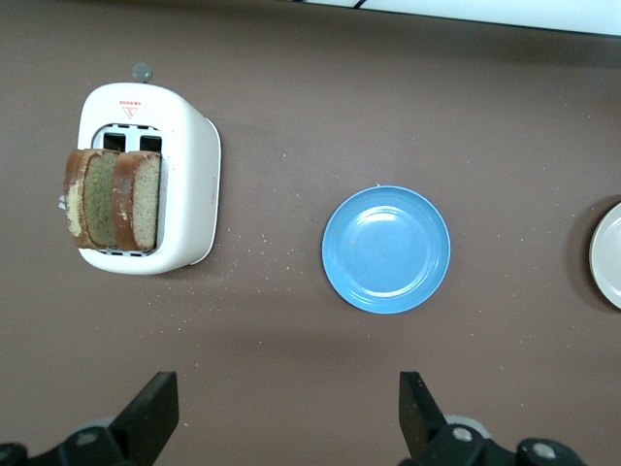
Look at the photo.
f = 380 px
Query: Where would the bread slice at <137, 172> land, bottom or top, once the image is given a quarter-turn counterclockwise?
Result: bottom
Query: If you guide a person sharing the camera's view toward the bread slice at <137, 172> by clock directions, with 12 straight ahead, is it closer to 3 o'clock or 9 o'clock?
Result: 9 o'clock
